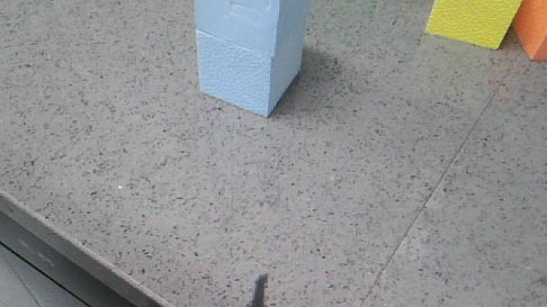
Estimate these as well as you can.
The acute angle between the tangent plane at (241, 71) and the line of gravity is 0 deg.
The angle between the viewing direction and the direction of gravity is 40 deg.
